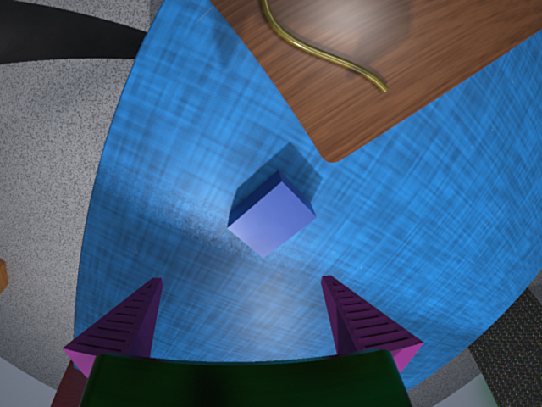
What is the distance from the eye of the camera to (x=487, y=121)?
0.638ft

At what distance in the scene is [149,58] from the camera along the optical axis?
0.521ft

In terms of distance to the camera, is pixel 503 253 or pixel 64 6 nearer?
pixel 503 253

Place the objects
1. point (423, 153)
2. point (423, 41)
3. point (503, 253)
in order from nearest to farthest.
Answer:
point (423, 41) → point (423, 153) → point (503, 253)

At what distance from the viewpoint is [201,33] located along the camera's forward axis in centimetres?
15.5

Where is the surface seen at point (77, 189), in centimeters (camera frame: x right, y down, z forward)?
(-90.4, -6.6, 105.9)

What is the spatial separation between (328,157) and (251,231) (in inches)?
3.16

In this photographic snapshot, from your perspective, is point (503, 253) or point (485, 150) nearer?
point (485, 150)

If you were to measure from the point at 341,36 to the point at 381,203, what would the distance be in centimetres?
13.8

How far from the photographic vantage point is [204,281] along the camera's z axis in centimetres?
25.2

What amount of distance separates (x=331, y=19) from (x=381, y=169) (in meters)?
0.12

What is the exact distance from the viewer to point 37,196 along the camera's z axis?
105.1cm

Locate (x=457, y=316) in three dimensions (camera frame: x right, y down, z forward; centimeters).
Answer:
(28.9, 17.0, 32.8)

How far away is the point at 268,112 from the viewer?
18.5cm

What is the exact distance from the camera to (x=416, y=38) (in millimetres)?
162

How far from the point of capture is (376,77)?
0.561 feet

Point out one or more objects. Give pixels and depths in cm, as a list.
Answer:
- block [271,214]: 19.5 cm

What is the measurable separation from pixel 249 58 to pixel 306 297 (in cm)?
22.6
